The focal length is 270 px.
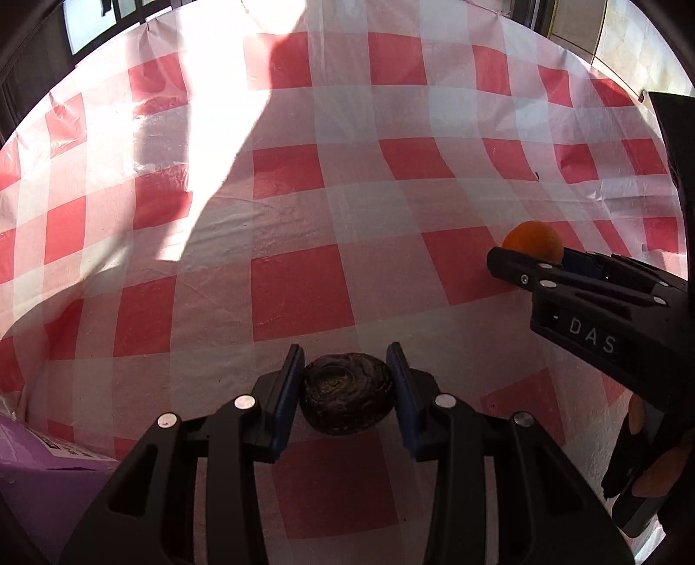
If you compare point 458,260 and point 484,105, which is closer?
point 458,260

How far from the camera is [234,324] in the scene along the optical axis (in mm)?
139

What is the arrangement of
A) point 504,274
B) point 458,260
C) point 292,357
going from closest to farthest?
point 292,357 → point 504,274 → point 458,260

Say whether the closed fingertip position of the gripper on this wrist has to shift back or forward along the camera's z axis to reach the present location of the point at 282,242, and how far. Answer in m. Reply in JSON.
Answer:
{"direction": "forward", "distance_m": 0.035}

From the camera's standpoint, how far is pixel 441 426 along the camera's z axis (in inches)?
2.59

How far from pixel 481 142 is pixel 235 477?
0.307 metres

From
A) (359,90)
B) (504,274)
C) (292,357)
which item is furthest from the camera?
(359,90)

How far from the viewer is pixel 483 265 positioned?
0.524ft

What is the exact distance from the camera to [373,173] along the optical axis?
0.198 metres

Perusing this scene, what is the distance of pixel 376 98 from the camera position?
0.627 feet

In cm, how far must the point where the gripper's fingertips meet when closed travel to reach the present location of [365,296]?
3.5

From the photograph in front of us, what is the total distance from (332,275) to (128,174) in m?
0.200

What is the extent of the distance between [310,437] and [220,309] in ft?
0.282

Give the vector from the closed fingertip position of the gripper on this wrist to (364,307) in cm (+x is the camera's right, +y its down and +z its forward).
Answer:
(1.0, -2.2, 1.4)

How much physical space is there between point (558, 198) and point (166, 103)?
0.379 meters

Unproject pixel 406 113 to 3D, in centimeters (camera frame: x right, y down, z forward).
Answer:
(5.4, -15.4, 20.2)

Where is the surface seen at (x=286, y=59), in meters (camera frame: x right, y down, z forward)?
(-0.047, -0.180, 0.156)

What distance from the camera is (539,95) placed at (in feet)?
0.613

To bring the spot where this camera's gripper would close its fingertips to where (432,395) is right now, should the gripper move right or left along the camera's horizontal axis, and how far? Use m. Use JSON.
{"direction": "right", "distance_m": 0.028}

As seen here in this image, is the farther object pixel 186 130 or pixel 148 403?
pixel 186 130

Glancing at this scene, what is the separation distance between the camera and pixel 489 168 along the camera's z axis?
21.1cm

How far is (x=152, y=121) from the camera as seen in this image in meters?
0.149

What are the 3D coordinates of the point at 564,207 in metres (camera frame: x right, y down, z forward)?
(0.224, -0.079, 0.198)

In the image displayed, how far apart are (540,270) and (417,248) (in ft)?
0.262

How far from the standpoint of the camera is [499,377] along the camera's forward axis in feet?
0.410

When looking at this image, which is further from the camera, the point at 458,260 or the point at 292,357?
the point at 458,260

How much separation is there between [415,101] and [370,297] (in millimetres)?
185
